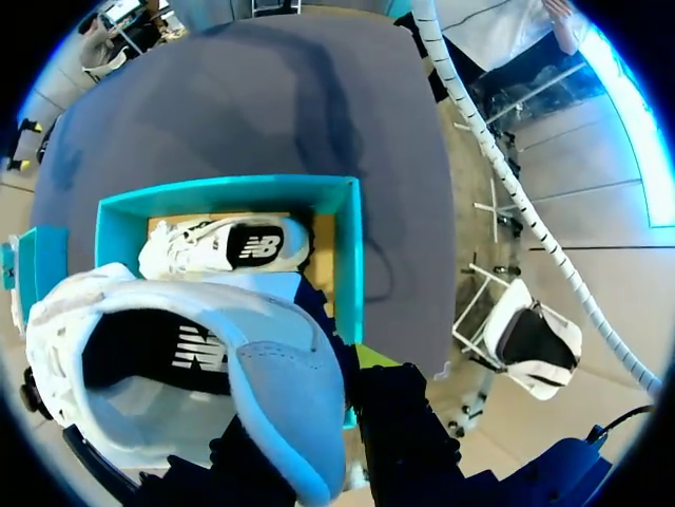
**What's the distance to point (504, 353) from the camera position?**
74.3 cm

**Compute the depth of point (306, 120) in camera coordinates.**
35.3 cm

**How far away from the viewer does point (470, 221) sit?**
125.5 cm

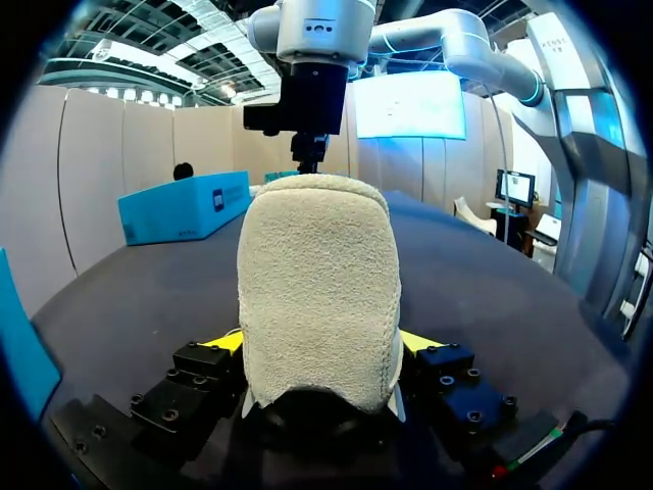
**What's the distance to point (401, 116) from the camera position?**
156.3 cm

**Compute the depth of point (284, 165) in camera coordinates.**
235.5 cm

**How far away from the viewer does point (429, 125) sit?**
145.0 cm

